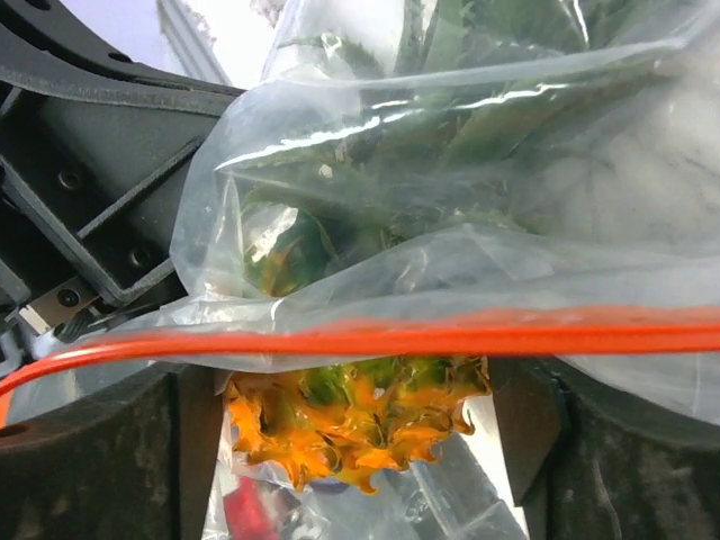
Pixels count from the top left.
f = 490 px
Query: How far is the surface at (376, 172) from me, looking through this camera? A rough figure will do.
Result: 126 mm
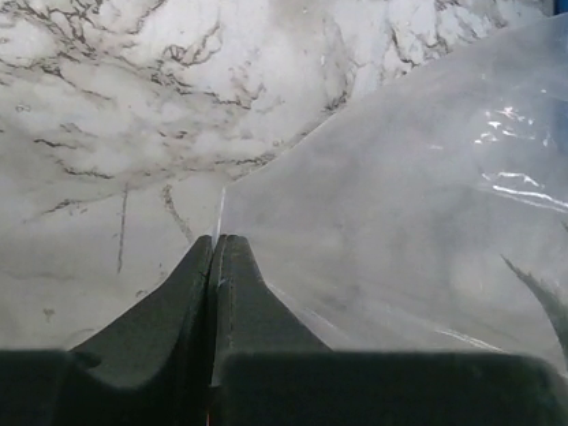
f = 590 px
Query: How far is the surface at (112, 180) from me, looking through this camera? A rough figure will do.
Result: 198 mm
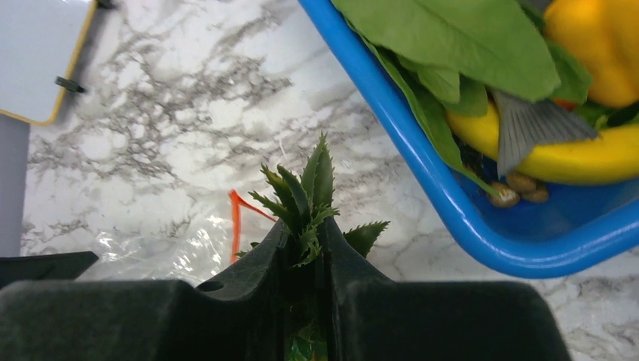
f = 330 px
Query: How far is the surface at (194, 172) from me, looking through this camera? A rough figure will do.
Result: 424 mm
